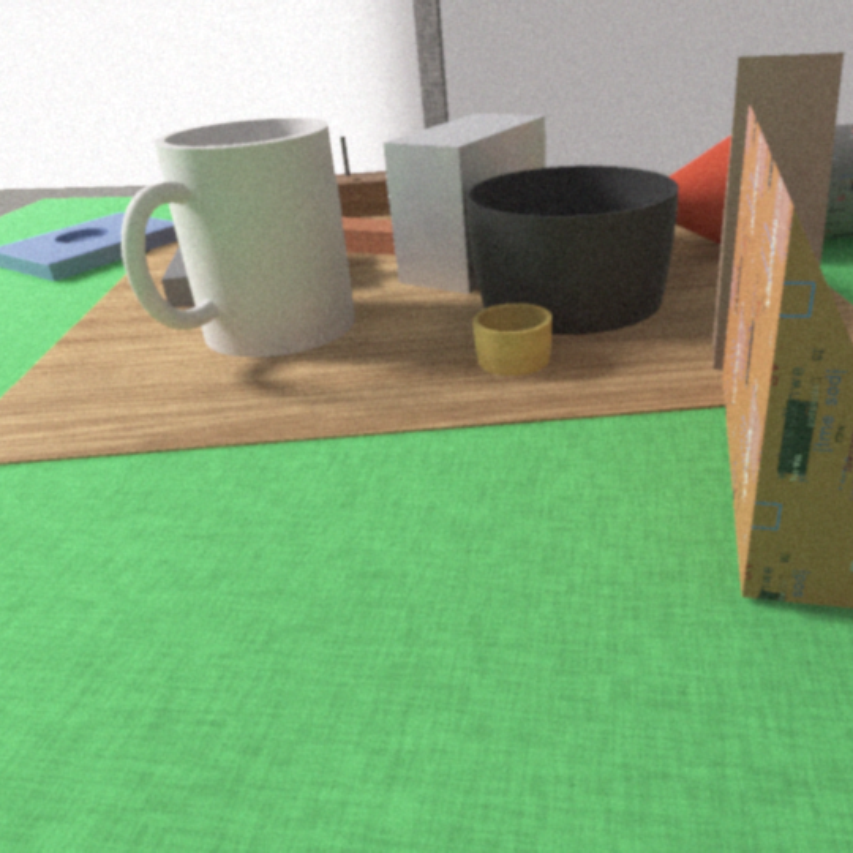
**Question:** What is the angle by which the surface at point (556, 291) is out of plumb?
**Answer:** 6°.

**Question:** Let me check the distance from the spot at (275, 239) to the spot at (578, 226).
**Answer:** 14.5 cm.

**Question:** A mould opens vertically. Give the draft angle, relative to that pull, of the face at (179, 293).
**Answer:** 0°.

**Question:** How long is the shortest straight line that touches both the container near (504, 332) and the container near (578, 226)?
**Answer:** 1.3 cm.

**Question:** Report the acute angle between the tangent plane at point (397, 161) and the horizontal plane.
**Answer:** 90°.

